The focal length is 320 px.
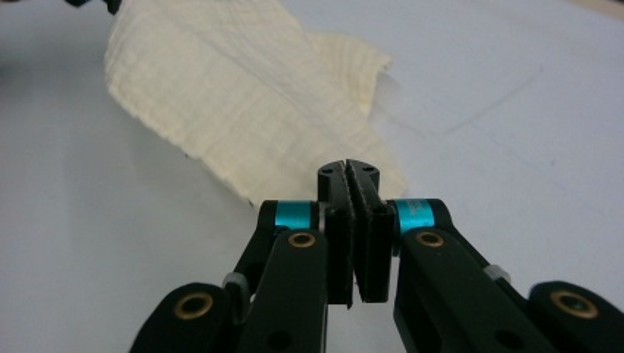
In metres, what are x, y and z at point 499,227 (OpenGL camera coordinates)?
(0.097, -0.027, -0.165)

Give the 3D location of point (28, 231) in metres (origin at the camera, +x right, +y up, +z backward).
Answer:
(-0.164, -0.032, -0.184)

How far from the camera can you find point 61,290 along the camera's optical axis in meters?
0.16

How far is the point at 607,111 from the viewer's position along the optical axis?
0.21 m

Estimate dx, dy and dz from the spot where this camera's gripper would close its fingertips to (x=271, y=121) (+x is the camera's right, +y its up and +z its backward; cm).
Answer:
(-2.9, 3.4, -4.7)

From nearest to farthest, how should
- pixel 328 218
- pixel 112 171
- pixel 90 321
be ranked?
pixel 328 218 < pixel 90 321 < pixel 112 171

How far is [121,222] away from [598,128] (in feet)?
0.97

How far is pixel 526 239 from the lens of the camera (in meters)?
0.16

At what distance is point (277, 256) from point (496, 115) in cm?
20.4

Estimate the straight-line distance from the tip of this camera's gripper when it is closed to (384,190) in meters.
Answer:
0.06

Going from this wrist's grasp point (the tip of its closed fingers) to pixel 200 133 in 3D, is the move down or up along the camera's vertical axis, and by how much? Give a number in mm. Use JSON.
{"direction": "up", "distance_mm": 27}

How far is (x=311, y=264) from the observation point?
63mm

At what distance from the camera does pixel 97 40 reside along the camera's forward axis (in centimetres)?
30.9

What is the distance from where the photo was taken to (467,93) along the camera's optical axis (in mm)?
227

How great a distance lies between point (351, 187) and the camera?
9.9cm

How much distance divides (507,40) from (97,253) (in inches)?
12.97

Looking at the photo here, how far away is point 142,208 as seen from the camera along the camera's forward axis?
188mm

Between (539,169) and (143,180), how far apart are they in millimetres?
238

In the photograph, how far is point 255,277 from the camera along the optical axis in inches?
2.88

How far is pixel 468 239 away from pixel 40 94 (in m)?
0.34

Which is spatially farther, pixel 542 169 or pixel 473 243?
pixel 542 169

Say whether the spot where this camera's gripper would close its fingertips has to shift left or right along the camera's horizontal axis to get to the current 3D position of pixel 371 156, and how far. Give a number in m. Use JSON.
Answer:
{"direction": "right", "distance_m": 0.024}

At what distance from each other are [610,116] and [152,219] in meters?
0.29

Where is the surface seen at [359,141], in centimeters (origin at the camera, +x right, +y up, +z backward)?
(2.7, 1.9, -18.1)

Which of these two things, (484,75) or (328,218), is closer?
(328,218)

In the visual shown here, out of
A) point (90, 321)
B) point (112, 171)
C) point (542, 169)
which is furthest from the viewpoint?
point (112, 171)

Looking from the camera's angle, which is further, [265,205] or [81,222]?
[81,222]
